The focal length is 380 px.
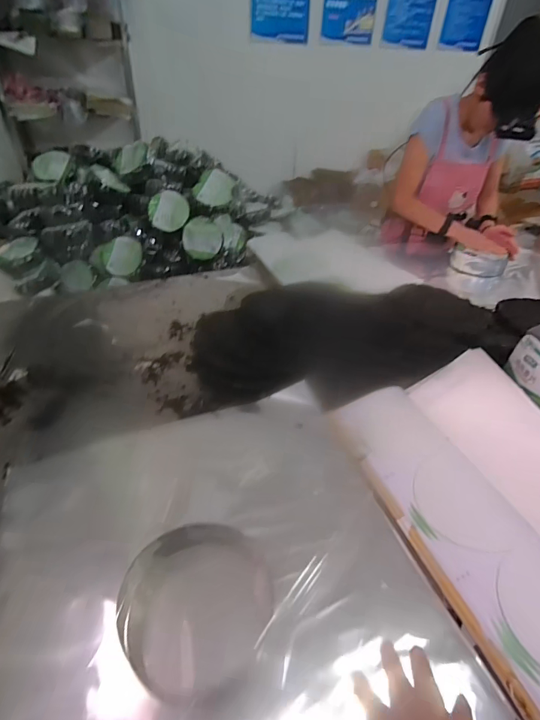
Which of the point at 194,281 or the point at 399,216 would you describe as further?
the point at 399,216

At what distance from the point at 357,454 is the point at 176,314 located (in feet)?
2.003

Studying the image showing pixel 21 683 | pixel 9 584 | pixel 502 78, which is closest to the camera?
pixel 21 683

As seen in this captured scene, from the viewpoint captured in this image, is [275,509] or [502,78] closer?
[275,509]

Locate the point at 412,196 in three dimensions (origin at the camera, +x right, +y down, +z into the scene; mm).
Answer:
(484, -553, 1290)

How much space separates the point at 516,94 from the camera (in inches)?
43.54

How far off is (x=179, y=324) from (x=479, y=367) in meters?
0.679

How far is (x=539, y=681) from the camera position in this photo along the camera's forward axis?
1.333ft

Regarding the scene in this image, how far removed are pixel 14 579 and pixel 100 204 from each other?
4.577 feet

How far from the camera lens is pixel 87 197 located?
143.9 cm

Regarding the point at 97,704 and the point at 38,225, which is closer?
the point at 97,704

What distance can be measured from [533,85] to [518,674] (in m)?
1.374

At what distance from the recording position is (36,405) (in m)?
0.769

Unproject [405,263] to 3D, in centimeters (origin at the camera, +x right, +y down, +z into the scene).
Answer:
(49.6, -35.3, 139.0)

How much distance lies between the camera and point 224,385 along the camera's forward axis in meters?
0.768

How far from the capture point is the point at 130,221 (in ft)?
5.161

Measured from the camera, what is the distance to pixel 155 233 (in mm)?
1497

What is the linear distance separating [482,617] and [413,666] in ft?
0.346

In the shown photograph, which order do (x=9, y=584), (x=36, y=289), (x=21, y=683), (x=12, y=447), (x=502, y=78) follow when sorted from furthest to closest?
(x=36, y=289), (x=502, y=78), (x=12, y=447), (x=9, y=584), (x=21, y=683)

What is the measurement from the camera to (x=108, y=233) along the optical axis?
1480mm

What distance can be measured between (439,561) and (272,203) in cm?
197.9

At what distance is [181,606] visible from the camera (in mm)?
486

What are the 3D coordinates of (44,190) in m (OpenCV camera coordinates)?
(-0.800, -0.603, 1.350)
